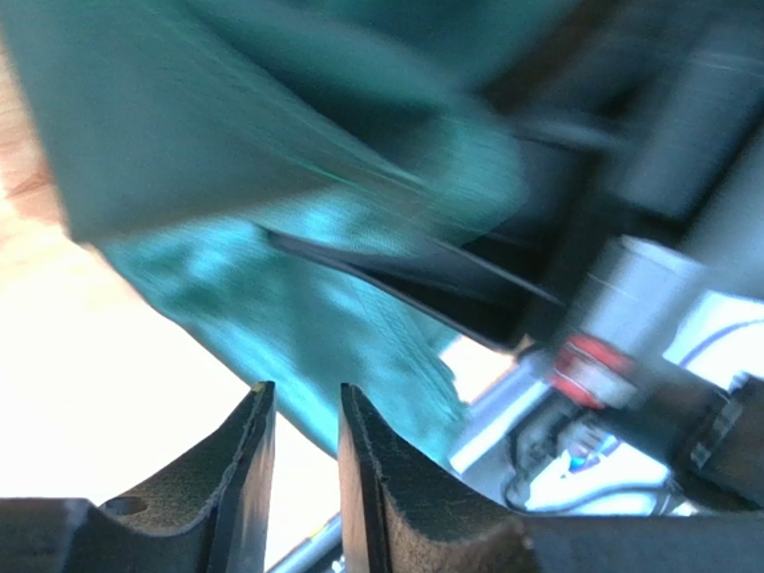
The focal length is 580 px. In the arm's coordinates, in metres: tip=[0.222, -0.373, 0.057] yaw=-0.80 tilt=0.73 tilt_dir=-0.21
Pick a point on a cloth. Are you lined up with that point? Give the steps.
Cloth: pixel (245, 116)
Spot straight below the gripper: (213, 320)
Error right in the image ≈ -0.024 m (measured parallel to the ground, though from here the point appears right of the landing spot)
Error up in the image ≈ 0.072 m
Image right, in the arm's axes = (cos(yaw), sin(yaw)) = (cos(-0.80), sin(-0.80)) = (0.697, -0.717)
Image up, in the arm's axes = (-sin(yaw), cos(yaw)) = (0.717, 0.697)
Move = error right × image right + error up × image up = -0.024 × (0.697, -0.717) + 0.072 × (0.717, 0.697) = (0.035, 0.067) m
New position = tip + move = (0.222, -0.373) + (0.035, 0.067) = (0.257, -0.306) m
Distance to move = √(0.035² + 0.067²) = 0.076 m
Lined up (within 0.02 m)? 0.076 ≥ 0.02, so no
